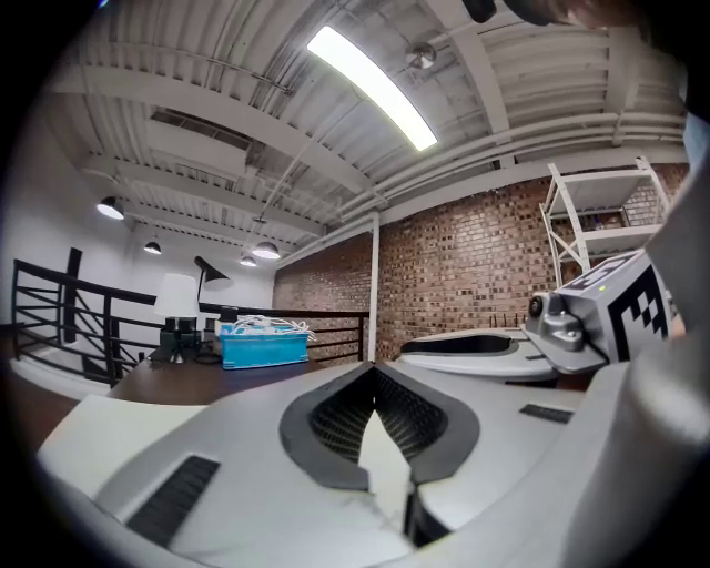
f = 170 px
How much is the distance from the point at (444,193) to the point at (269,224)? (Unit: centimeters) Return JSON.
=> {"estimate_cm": 356.1}
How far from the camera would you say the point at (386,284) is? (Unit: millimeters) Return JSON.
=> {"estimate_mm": 2242}
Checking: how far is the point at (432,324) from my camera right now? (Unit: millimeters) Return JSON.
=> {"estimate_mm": 1738}
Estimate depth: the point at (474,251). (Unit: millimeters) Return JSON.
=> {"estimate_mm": 1548}
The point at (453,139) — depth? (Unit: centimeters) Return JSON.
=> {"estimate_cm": 136.8}
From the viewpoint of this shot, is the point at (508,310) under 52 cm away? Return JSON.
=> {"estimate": false}
